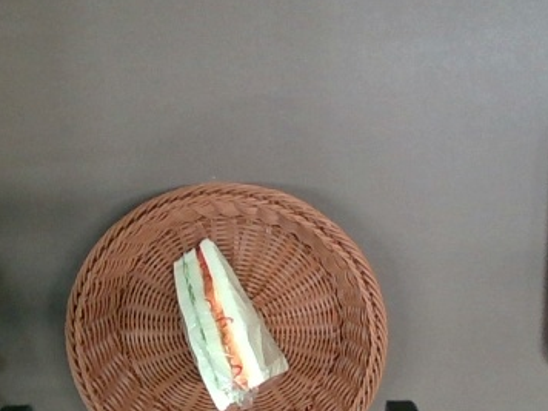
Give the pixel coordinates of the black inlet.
The camera can't see the black inlet from here.
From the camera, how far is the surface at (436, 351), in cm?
60.6 centimeters or so.
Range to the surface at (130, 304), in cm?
It's about 58.6 centimeters away.
